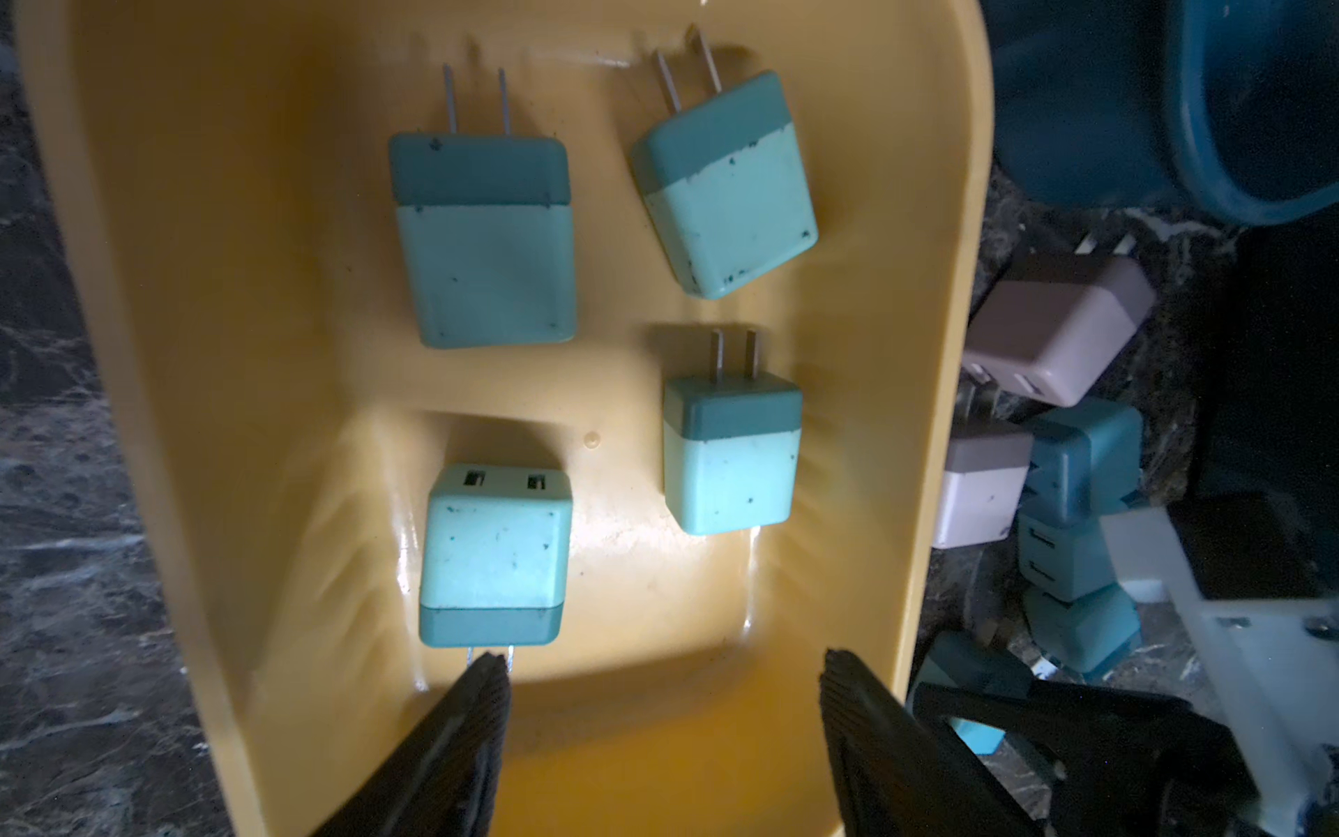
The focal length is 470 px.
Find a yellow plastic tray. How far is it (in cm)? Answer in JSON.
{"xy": [220, 117], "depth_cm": 9.2}
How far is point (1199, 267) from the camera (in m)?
0.220
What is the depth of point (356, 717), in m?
0.136
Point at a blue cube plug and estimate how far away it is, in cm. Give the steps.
Position in the image: (499, 513)
Edge pixels: (424, 553), (567, 564)
Span in the image = √((567 - 424)² + (564 - 553)²) = 143 px
Physical span ≈ 3.9 cm
Depth = focal length · physical span / span in the image = 470 · 3.9 / 143 = 12.8 cm
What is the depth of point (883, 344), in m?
0.131
